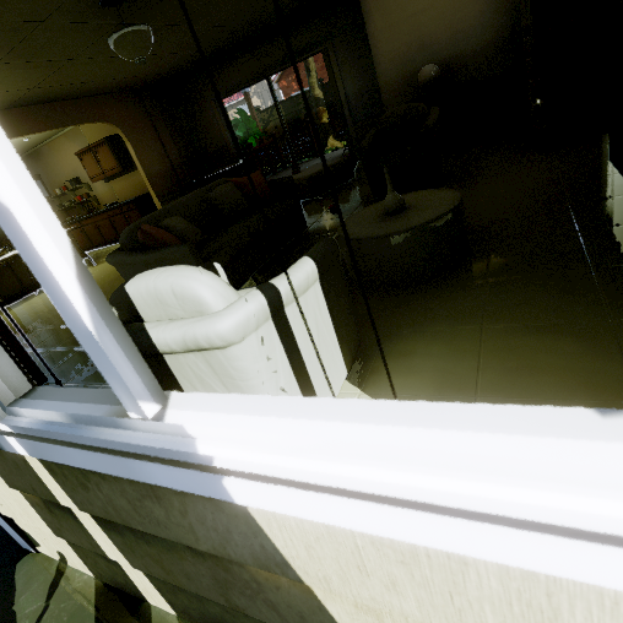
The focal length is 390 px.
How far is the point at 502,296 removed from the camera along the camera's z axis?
2163 mm

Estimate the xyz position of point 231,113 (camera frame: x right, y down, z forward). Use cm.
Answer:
(-1174, -2868, 5599)

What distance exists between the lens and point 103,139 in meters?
8.37

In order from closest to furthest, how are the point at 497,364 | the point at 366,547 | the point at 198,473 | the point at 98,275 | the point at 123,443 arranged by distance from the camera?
the point at 366,547, the point at 198,473, the point at 123,443, the point at 497,364, the point at 98,275

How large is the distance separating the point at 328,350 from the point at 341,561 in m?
1.12

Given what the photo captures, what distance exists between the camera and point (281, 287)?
4.41 ft

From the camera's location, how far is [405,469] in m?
0.46

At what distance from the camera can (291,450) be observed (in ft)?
1.78

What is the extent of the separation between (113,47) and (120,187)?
20.5ft

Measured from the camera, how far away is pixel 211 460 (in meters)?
0.60

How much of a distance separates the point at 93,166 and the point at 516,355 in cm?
1003

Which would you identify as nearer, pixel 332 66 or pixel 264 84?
pixel 332 66

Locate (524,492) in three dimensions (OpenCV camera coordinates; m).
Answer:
(0.21, 0.18, 0.40)

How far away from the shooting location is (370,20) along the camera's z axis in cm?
595

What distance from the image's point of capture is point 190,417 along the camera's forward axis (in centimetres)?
63

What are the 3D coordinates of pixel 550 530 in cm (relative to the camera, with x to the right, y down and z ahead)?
(23, 21, 39)

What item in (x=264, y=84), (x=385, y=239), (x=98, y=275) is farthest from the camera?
(x=264, y=84)

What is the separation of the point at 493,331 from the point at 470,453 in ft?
5.47

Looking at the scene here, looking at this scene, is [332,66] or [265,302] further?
[332,66]

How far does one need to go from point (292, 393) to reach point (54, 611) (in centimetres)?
113

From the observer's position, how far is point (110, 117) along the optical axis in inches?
290

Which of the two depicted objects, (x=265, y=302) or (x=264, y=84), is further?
(x=264, y=84)

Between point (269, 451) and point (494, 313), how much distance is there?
5.92ft
